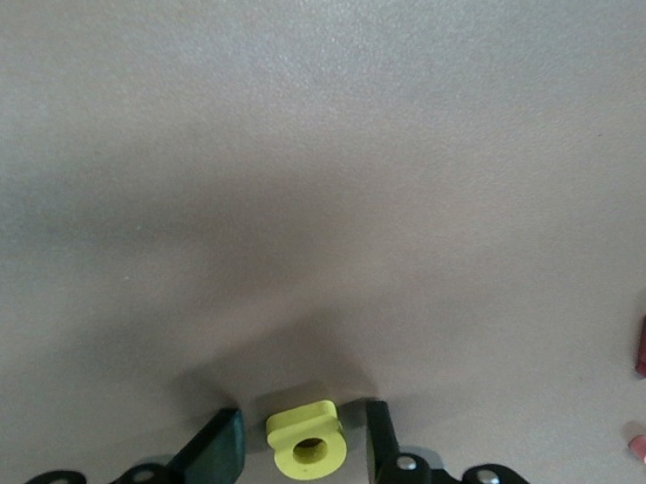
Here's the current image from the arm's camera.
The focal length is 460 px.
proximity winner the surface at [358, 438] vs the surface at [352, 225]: surface at [352, 225]
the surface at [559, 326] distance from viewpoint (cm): 15.7
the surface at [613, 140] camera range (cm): 13.9
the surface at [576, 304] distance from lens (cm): 15.5
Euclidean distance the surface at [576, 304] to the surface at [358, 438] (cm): 9.0
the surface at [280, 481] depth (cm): 16.2
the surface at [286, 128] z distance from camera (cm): 12.7
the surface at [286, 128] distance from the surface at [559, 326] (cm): 11.6
